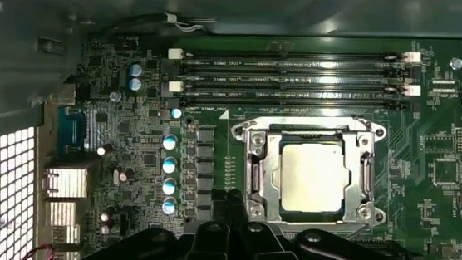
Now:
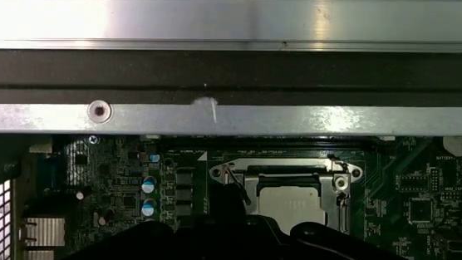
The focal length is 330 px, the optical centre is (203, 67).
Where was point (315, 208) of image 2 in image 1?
[338, 166]
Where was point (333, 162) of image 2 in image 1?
[356, 121]
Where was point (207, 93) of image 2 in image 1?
out of view
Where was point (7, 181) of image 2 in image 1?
[31, 128]
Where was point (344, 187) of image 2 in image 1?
[368, 145]
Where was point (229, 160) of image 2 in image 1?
[251, 119]
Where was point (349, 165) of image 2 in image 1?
[372, 124]
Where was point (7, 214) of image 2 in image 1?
[31, 161]
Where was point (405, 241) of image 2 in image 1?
[430, 203]
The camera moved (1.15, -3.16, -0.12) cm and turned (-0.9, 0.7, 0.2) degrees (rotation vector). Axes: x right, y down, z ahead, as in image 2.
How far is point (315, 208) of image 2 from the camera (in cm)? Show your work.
Same point in image 1: (338, 166)
Lens distortion: small
Without the rotation = (338, 166) rotated by (0.9, -0.7, -0.2) degrees = (333, 159)
Parallax in y = 159 - 208 = -49 px
Pixels from centre = 159 - 67 = 92 px
Depth = (focal length * move down - pixels from centre * move ahead) / parallax = (330 * (-3.16) - 92 * (-0.12)) / (-49) = (-1042.8 - (-11.04)) / (-49) = -1031.76 / (-49) = 21.1 cm
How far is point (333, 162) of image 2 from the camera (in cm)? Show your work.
Same point in image 1: (356, 121)
Lens distortion: small
Without the rotation = (356, 121) rotated by (0.9, -0.7, -0.2) degrees = (351, 115)
Parallax in y = 115 - 162 = -47 px
Pixels from centre = 115 - 67 = 48 px
Depth = (focal length * move down - pixels from centre * move ahead) / parallax = (330 * (-3.16) - 48 * (-0.12)) / (-47) = (-1042.8 - (-5.76)) / (-47) = -1037.04 / (-47) = 22.1 cm
